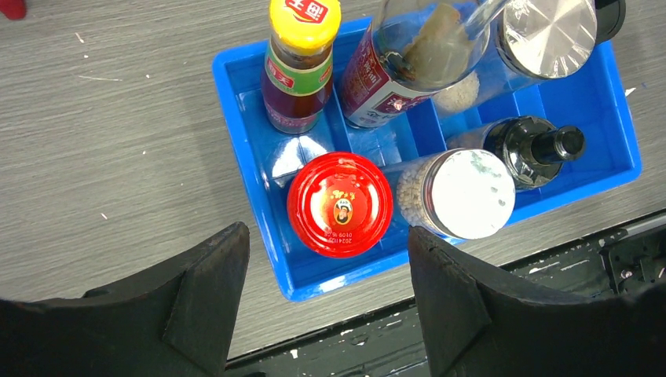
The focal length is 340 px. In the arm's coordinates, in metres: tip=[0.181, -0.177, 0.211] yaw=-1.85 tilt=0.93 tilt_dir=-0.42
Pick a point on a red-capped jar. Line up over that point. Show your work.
Red-capped jar: pixel (341, 198)
Where the gripper would land: (310, 224)
Error right in the image ≈ 0.018 m
Error up in the image ≈ 0.016 m
Image right, in the arm's axes = (cos(yaw), sin(yaw)) = (cos(-1.85), sin(-1.85)) = (-0.276, -0.961)
Image up, in the arm's axes = (-sin(yaw), cos(yaw)) = (0.961, -0.276)
Move = error right * image right + error up * image up = 0.018 * (-0.276, -0.961) + 0.016 * (0.961, -0.276) = (0.010, -0.022) m
New position = tip + move = (0.181, -0.177) + (0.010, -0.022) = (0.191, -0.199) m
Distance to move = sqrt(0.010^2 + (-0.022)^2) = 0.024 m
Already lined up (within 0.02 m)? 0.024 >= 0.02, so no
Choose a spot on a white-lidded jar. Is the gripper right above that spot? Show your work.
White-lidded jar: pixel (451, 186)
Where the gripper would land: (310, 224)
Error right in the image ≈ 0.083 m
Error up in the image ≈ 0.023 m
Image right, in the arm's axes = (cos(yaw), sin(yaw)) = (cos(-1.85), sin(-1.85)) = (-0.276, -0.961)
Image up, in the arm's axes = (-sin(yaw), cos(yaw)) = (0.961, -0.276)
Move = error right * image right + error up * image up = 0.083 * (-0.276, -0.961) + 0.023 * (0.961, -0.276) = (-0.001, -0.086) m
New position = tip + move = (0.181, -0.177) + (-0.001, -0.086) = (0.180, -0.263) m
Distance to move = sqrt((-0.001)^2 + (-0.086)^2) = 0.086 m
Lined up (within 0.02 m)? 0.086 >= 0.02, so no
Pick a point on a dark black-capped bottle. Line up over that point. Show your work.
Dark black-capped bottle: pixel (535, 147)
Where the gripper would land: (310, 224)
Error right in the image ≈ 0.164 m
Error up in the image ≈ 0.054 m
Image right, in the arm's axes = (cos(yaw), sin(yaw)) = (cos(-1.85), sin(-1.85)) = (-0.276, -0.961)
Image up, in the arm's axes = (-sin(yaw), cos(yaw)) = (0.961, -0.276)
Move = error right * image right + error up * image up = 0.164 * (-0.276, -0.961) + 0.054 * (0.961, -0.276) = (0.007, -0.173) m
New position = tip + move = (0.181, -0.177) + (0.007, -0.173) = (0.188, -0.350) m
Distance to move = sqrt(0.007^2 + (-0.173)^2) = 0.173 m
Already lined up (within 0.02 m)? 0.173 >= 0.02, so no
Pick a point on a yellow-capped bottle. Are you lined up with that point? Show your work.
Yellow-capped bottle: pixel (297, 82)
Where the gripper would land: (310, 224)
Error right in the image ≈ -0.010 m
Error up in the image ≈ 0.082 m
Image right, in the arm's axes = (cos(yaw), sin(yaw)) = (cos(-1.85), sin(-1.85)) = (-0.276, -0.961)
Image up, in the arm's axes = (-sin(yaw), cos(yaw)) = (0.961, -0.276)
Move = error right * image right + error up * image up = -0.010 * (-0.276, -0.961) + 0.082 * (0.961, -0.276) = (0.082, -0.013) m
New position = tip + move = (0.181, -0.177) + (0.082, -0.013) = (0.263, -0.190) m
Distance to move = sqrt(0.082^2 + (-0.013)^2) = 0.083 m
Lined up (within 0.02 m)? 0.083 >= 0.02, so no
